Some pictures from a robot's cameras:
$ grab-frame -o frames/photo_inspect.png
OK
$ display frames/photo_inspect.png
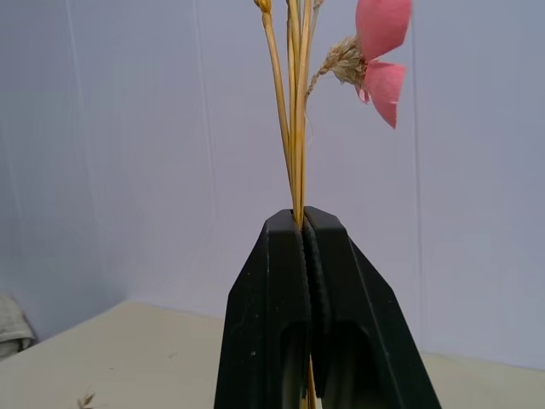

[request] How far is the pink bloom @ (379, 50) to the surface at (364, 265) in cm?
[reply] 6.7 cm
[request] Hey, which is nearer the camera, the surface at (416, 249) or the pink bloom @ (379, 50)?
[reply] The pink bloom @ (379, 50)
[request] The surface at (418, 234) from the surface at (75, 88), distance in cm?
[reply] 82.5 cm
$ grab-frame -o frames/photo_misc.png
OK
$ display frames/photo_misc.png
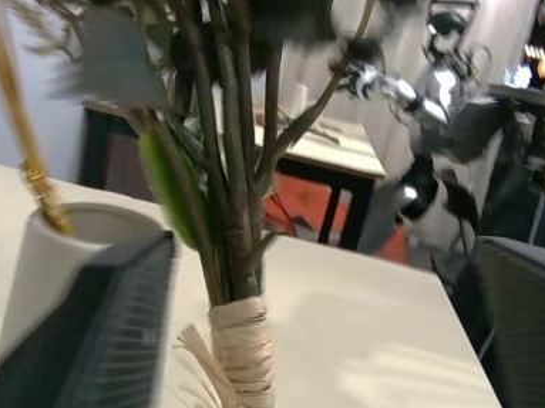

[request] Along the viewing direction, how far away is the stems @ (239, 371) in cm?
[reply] 14.1 cm
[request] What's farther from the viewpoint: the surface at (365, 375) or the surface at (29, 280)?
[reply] The surface at (365, 375)
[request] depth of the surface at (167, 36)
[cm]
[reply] 12.0 cm
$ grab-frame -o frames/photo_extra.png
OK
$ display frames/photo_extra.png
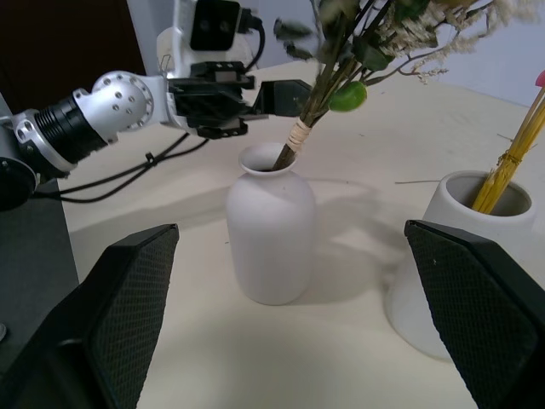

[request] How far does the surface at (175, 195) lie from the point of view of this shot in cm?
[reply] 44.5 cm
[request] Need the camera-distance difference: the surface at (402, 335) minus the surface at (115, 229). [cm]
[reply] -12.3 cm
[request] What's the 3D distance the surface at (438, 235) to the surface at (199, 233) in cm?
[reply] 33.0 cm
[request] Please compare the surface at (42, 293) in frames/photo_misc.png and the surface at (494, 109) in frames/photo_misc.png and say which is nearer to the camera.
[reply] The surface at (42, 293) in frames/photo_misc.png
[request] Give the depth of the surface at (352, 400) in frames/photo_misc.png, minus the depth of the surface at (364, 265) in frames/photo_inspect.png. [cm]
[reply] 32.8 cm
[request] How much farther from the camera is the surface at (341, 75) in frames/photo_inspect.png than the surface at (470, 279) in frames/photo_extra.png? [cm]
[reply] 4.2 cm
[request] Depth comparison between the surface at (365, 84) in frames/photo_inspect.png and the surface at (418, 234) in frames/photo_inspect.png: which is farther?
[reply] The surface at (418, 234) in frames/photo_inspect.png
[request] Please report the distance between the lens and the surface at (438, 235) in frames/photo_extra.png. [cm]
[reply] 8.5 cm
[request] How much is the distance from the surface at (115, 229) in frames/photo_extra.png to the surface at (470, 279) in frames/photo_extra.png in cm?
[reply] 39.8 cm
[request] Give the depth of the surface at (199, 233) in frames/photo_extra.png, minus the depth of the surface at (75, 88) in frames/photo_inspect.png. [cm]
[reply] -42.3 cm
